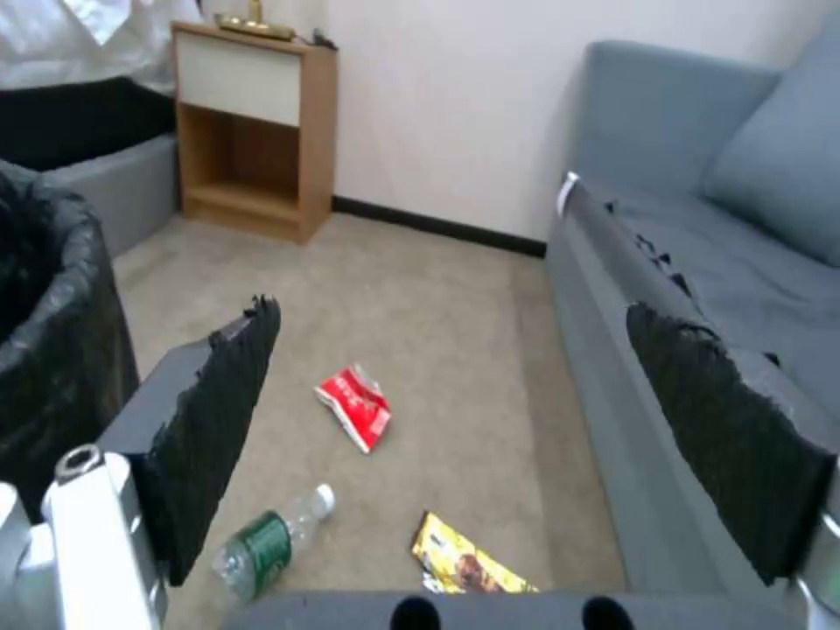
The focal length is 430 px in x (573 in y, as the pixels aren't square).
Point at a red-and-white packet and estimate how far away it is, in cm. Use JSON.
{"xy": [354, 419], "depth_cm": 77.2}
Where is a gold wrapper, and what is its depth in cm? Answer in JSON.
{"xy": [464, 563], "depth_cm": 58.7}
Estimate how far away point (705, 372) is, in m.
0.092
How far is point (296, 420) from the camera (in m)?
0.771
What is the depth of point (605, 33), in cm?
136.6
